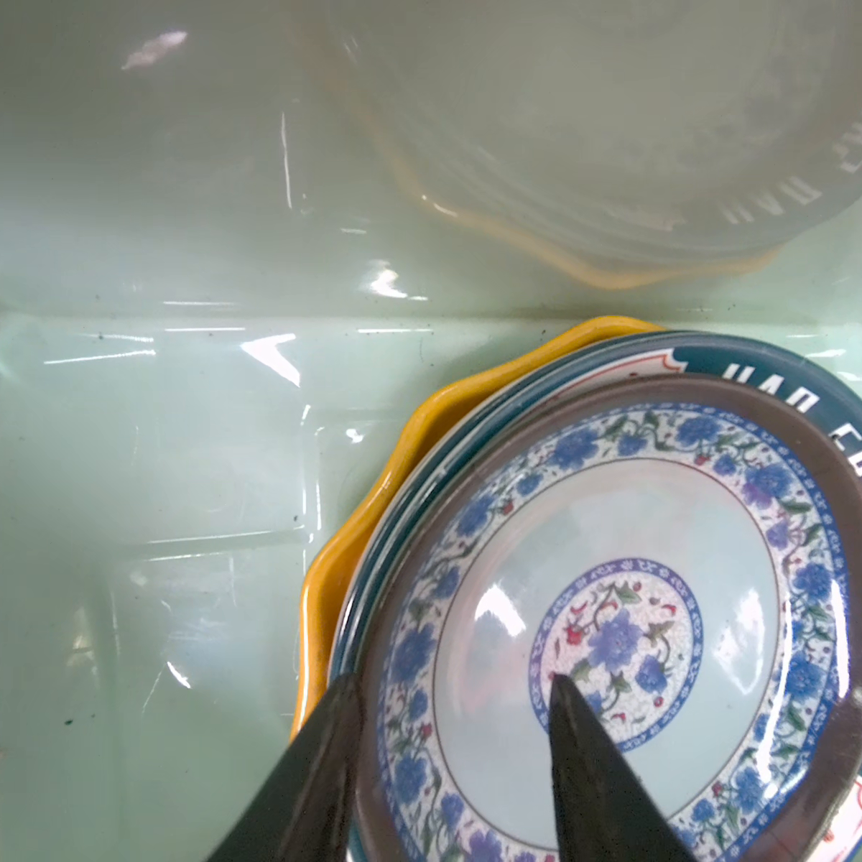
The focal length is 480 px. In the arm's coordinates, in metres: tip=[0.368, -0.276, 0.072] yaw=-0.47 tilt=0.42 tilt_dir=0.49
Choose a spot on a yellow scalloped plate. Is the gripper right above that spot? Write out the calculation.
Yellow scalloped plate: at (460, 396)
Where the gripper would land: (423, 632)
Gap right in the image ≈ 0.011 m
Gap up in the image ≈ 0.053 m
Image right, in the arm's axes = (cos(yaw), sin(yaw)) = (cos(-0.47), sin(-0.47)) = (0.892, -0.453)
Image up, in the arm's axes = (-sin(yaw), cos(yaw)) = (0.453, 0.892)
Move = gap right × image right + gap up × image up = 0.011 × (0.892, -0.453) + 0.053 × (0.453, 0.892) = (0.034, 0.042) m
Target = tip + move = (0.368, -0.276) + (0.034, 0.042) = (0.402, -0.234) m
Length of the move = √(0.034² + 0.042²) = 0.054 m
Lined up (within 0.02 m)? 0.054 ≥ 0.02, so no
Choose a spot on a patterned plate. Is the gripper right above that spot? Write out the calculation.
Patterned plate: at (652, 552)
Where the gripper would land: (423, 632)
Gap right in the image ≈ 0.066 m
Gap up in the image ≈ 0.011 m
Image right, in the arm's axes = (cos(yaw), sin(yaw)) = (cos(-0.47), sin(-0.47)) = (0.892, -0.453)
Image up, in the arm's axes = (-sin(yaw), cos(yaw)) = (0.453, 0.892)
Move = gap right × image right + gap up × image up = 0.066 × (0.892, -0.453) + 0.011 × (0.453, 0.892) = (0.064, -0.020) m
Target = tip + move = (0.368, -0.276) + (0.064, -0.020) = (0.432, -0.296) m
Length of the move = √(0.064² + (-0.020)²) = 0.067 m
Lined up (within 0.02 m)? 0.067 ≥ 0.02, so no
